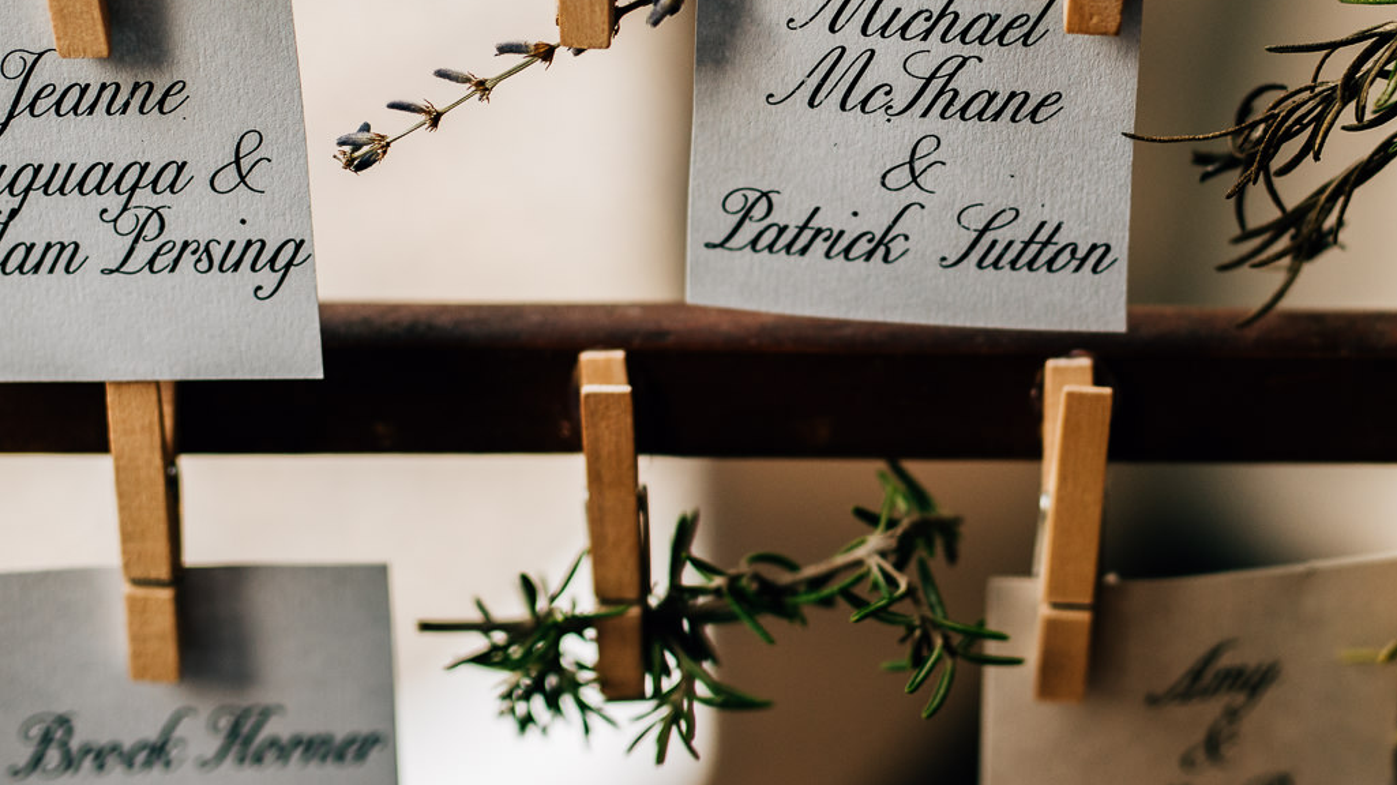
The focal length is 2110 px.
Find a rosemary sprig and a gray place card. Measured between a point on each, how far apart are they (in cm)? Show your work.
Rosemary sprig: pixel (746, 601), depth ≈ 39.8 cm
Gray place card: pixel (86, 169), depth ≈ 37.4 cm
Difference in the image plane ≈ 14.2 cm
Depth difference = 39.8 - 37.4 = 2.4 cm
Straight-line distance = sqrt(difference in the image plane^2 + depth difference^2) = sqrt(14.2^2 + 2.4^2) = 14.4 cm
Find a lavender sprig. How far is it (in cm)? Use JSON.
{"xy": [540, 53], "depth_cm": 35.4}
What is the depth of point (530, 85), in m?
0.461
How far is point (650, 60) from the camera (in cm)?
45.7
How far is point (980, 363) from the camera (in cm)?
40.3
